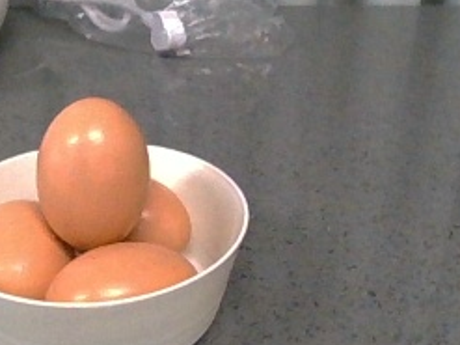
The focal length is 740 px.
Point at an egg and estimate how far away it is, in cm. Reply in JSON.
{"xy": [94, 172], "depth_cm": 26.0}
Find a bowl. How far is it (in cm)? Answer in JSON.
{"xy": [198, 301], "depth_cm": 25.7}
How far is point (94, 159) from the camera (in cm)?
26.0
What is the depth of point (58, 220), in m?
0.27
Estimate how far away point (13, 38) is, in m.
0.63
